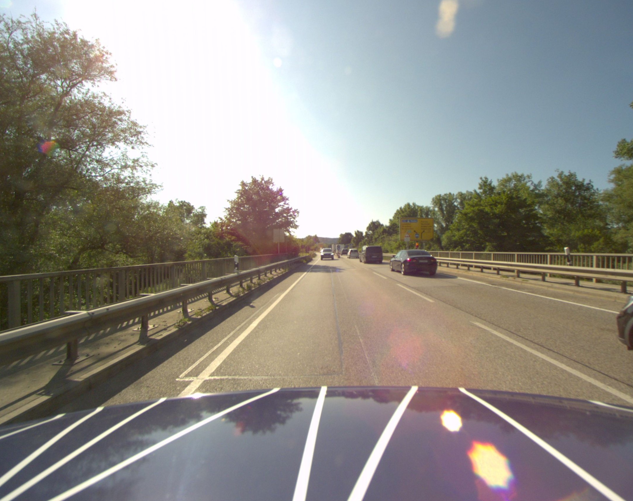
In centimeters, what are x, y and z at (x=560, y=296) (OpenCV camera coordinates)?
(771, 145, 819)

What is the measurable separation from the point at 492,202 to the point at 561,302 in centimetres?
2068

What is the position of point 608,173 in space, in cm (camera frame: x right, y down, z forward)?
(2983, -786, 2647)

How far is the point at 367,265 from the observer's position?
23.7 m

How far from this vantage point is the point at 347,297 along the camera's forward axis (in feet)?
30.1

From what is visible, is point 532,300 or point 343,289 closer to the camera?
point 532,300

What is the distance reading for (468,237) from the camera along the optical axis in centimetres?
2487

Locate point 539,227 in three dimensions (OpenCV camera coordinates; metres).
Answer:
(21.23, -2.20, 24.84)

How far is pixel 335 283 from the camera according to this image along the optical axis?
12510 millimetres

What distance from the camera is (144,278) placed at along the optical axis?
645 centimetres

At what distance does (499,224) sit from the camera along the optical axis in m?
24.2

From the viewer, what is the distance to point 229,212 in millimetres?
29683

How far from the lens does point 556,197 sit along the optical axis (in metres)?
67.6

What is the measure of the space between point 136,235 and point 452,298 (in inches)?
487

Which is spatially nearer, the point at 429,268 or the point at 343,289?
the point at 343,289

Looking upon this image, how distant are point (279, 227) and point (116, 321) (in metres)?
26.9

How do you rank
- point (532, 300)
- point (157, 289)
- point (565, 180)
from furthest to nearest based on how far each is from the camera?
1. point (565, 180)
2. point (532, 300)
3. point (157, 289)

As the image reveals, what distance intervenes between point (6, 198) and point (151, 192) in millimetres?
4424

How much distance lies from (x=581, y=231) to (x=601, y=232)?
252 cm

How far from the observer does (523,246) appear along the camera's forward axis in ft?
77.6

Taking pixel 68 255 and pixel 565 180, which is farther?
pixel 565 180

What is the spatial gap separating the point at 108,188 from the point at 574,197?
90.8 m

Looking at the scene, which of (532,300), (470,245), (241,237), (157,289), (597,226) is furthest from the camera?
(597,226)
